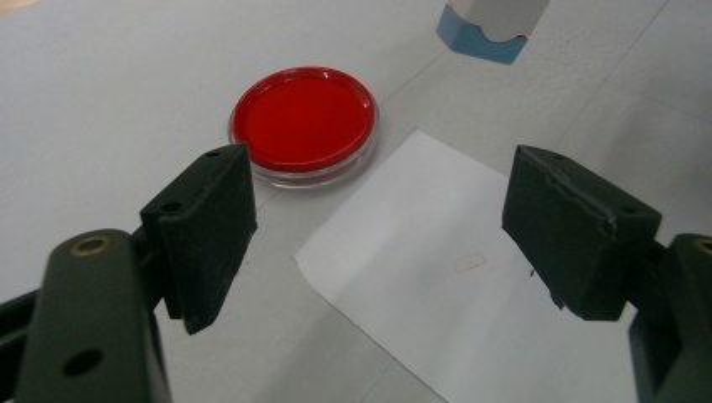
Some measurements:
the depth at the paper @ <469, 277>, in cm?
Answer: 15.5 cm
Say the depth of the dish @ <303, 125>. [cm]
Answer: 19.1 cm
What distance separates the surface at <618, 370> from the camera, in cm?
Answer: 13.3 cm
Estimate depth: the surface at <393, 190>. [cm]
Answer: 18.1 cm
What's the depth of the surface at <450, 57> in this frame, in cm?
Answer: 23.9 cm
Can you tell how far the surface at <333, 287> is from the camera, in cm?
Answer: 15.4 cm
For the log: distance between the dish @ <303, 125> and the paper @ <469, 277>, in cm?
Answer: 11.1 cm
